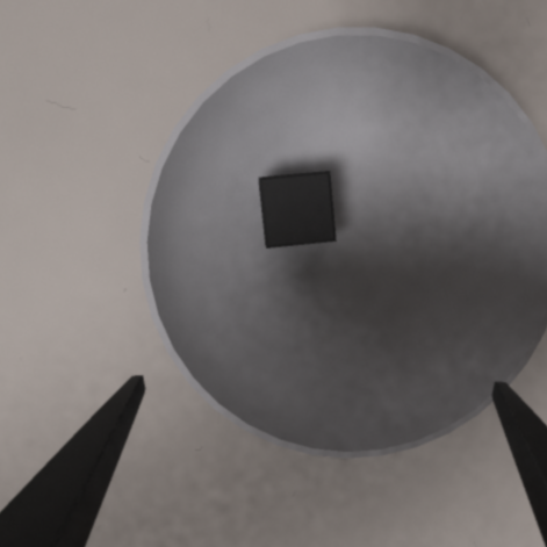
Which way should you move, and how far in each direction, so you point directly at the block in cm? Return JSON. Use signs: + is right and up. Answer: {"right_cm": -0.9, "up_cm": 0.5}
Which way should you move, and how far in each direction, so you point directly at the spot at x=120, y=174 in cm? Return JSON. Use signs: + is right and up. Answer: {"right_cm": -9.3, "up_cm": 0.9}
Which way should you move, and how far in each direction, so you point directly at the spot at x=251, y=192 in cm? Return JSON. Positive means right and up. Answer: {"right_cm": -3.2, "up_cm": 0.1}
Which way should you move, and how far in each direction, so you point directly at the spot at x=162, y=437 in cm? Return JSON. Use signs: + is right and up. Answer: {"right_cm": -7.7, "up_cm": -11.1}
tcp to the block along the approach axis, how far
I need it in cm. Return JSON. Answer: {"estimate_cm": 10.5}
